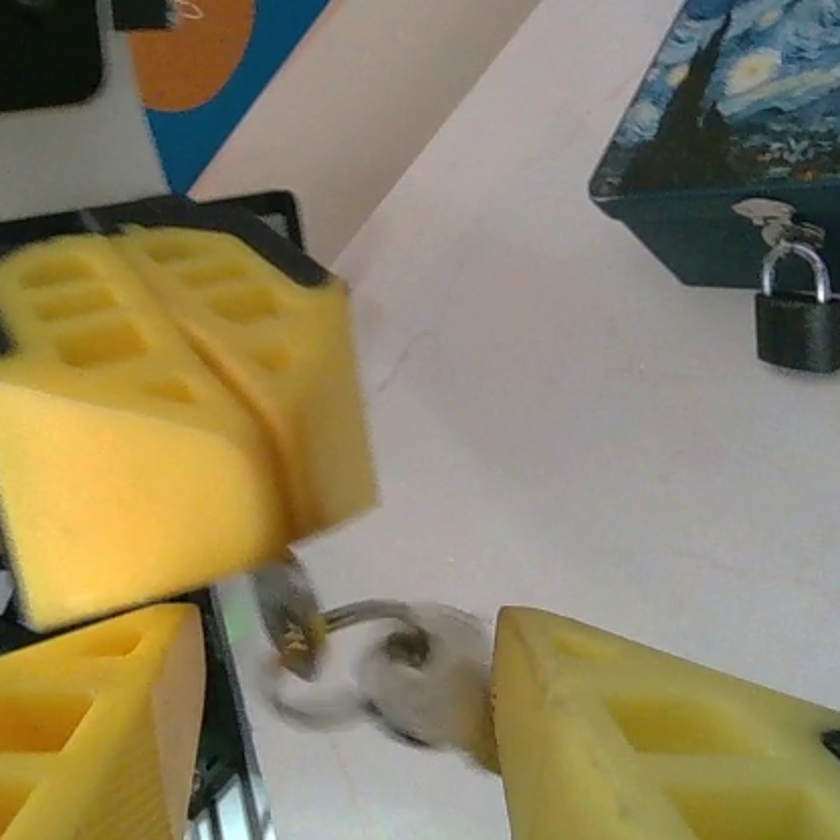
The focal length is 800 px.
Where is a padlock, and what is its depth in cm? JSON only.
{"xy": [800, 324], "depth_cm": 30.2}
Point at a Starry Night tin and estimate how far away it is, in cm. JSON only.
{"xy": [826, 97], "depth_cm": 28.2}
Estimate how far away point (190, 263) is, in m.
0.12
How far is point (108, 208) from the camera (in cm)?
13.8
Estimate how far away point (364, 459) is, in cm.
10.6
